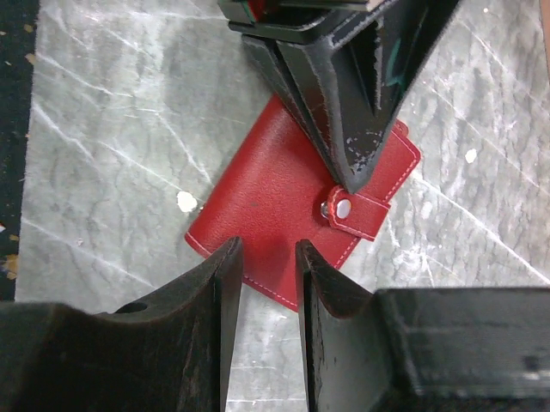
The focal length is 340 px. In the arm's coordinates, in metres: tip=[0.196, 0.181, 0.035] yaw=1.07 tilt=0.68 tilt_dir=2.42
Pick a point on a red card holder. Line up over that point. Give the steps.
Red card holder: at (276, 197)
Where the gripper would land: (270, 233)
Offset right in the picture ≈ 0.003 m
Offset up in the picture ≈ 0.018 m
Picture right, in the arm's axes = (cos(yaw), sin(yaw)) = (cos(1.07), sin(1.07)) = (0.480, 0.877)
Picture up, in the arm's axes = (-sin(yaw), cos(yaw)) = (-0.877, 0.480)
Move = offset right · picture right + offset up · picture up = 0.003 · (0.480, 0.877) + 0.018 · (-0.877, 0.480) = (-0.014, 0.011) m
New position = tip + move = (0.196, 0.181) + (-0.014, 0.011) = (0.182, 0.192) m
Distance to move = √((-0.014)² + 0.011²) = 0.018 m
Lined up before moving (within 0.02 m)? 0.018 < 0.02, so yes
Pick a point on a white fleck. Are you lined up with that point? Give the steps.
White fleck: at (187, 203)
Where the gripper would land: (270, 233)
Offset right in the picture ≈ -0.039 m
Offset up in the picture ≈ 0.013 m
Picture right, in the arm's axes = (cos(yaw), sin(yaw)) = (cos(1.07), sin(1.07)) = (0.480, 0.877)
Picture up, in the arm's axes = (-sin(yaw), cos(yaw)) = (-0.877, 0.480)
Move = offset right · picture right + offset up · picture up = -0.039 · (0.480, 0.877) + 0.013 · (-0.877, 0.480) = (-0.030, -0.028) m
New position = tip + move = (0.196, 0.181) + (-0.030, -0.028) = (0.166, 0.153) m
Distance to move = √((-0.030)² + (-0.028)²) = 0.041 m
Lined up (within 0.02 m)? 0.041 ≥ 0.02, so no
